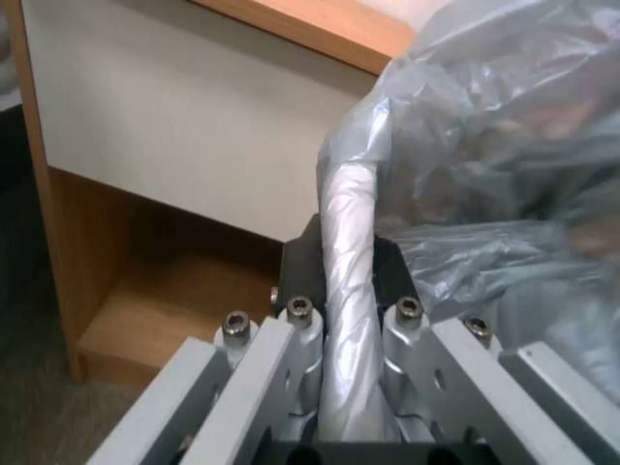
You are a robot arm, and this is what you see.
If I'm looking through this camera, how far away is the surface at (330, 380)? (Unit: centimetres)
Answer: 9.6 centimetres
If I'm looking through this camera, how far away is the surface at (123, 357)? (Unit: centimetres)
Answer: 42.5 centimetres
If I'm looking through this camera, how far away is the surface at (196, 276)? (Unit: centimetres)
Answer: 54.8 centimetres
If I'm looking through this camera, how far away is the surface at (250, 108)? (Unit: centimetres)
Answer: 26.0 centimetres
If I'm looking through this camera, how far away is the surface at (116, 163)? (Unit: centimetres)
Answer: 28.7 centimetres
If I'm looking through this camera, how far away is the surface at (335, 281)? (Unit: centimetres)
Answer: 10.8 centimetres
